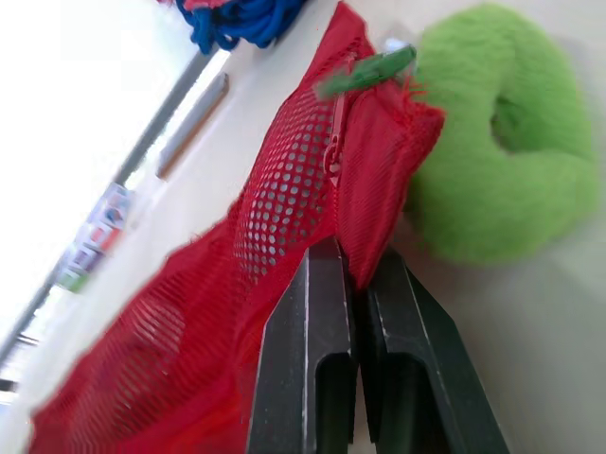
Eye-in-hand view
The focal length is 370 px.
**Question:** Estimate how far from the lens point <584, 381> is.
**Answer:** 6.8cm

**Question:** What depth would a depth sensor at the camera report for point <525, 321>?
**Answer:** 7.9cm

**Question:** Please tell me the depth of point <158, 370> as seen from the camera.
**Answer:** 16.6cm

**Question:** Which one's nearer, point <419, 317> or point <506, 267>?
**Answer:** point <419, 317>

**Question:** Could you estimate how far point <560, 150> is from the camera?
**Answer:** 8.6cm

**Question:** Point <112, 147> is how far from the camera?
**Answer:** 75.0cm

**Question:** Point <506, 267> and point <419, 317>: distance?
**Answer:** 3.6cm

